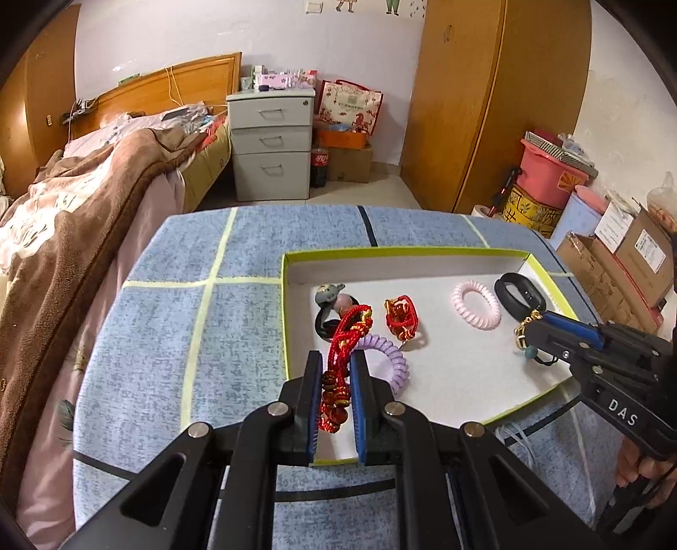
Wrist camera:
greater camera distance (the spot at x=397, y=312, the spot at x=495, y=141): The spot at x=495, y=141.
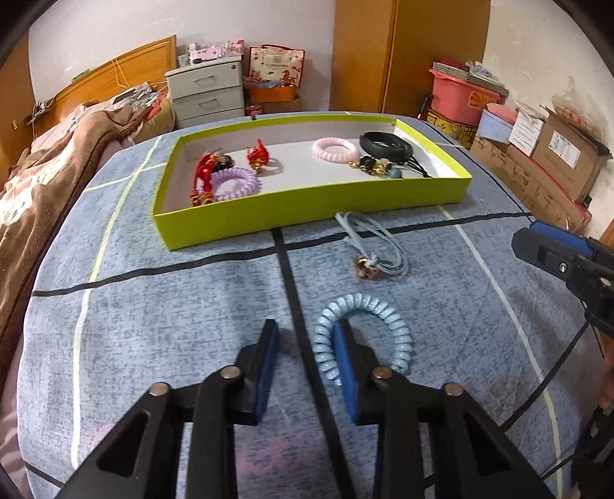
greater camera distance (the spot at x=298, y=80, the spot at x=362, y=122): The spot at x=298, y=80.
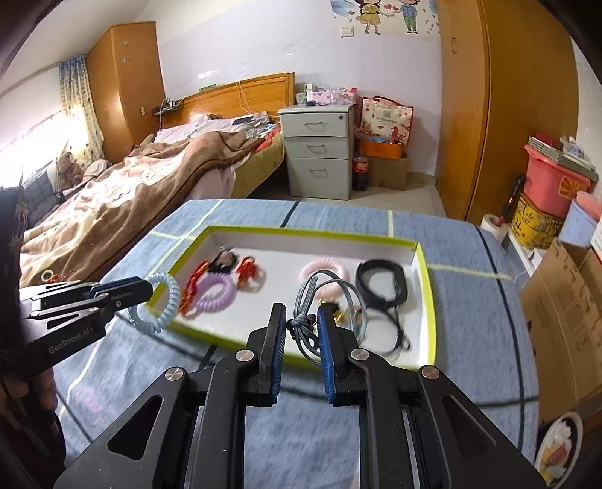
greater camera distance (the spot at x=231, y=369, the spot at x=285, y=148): The spot at x=285, y=148.
